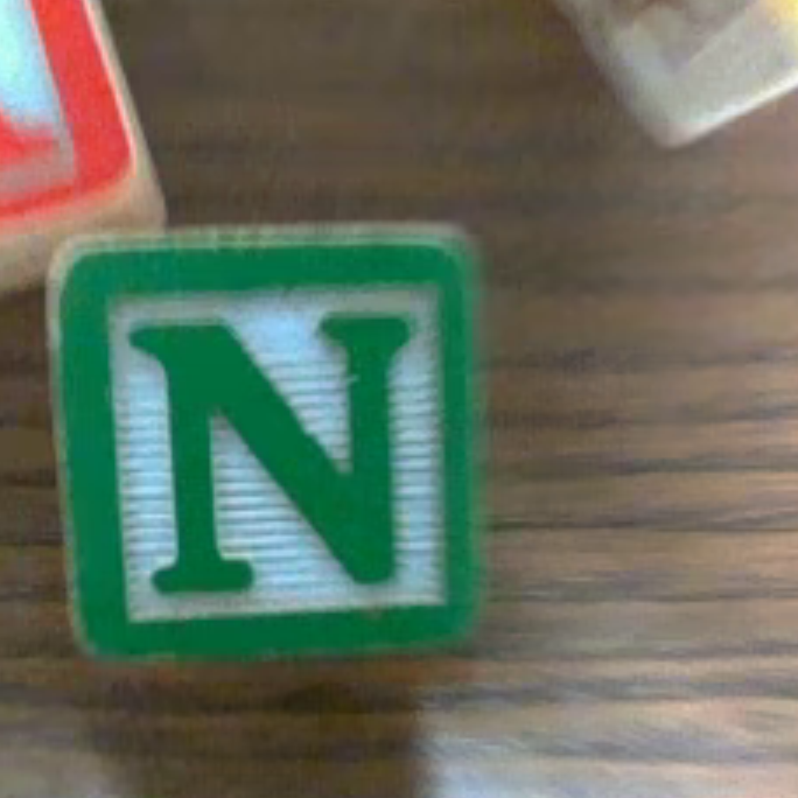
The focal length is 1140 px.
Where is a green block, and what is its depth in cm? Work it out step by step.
Location: (271, 407)
Edges: (262, 233), (276, 657)
Size in the image = √((276 − 262)² + (657 − 233)²) = 424 px
True size ≈ 3.0 cm
Depth = focal length × true size / size in the image = 1140 × 3.0 / 424 = 8.1 cm
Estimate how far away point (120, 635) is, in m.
0.082
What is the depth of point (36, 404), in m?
0.109
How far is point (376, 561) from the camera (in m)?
0.082
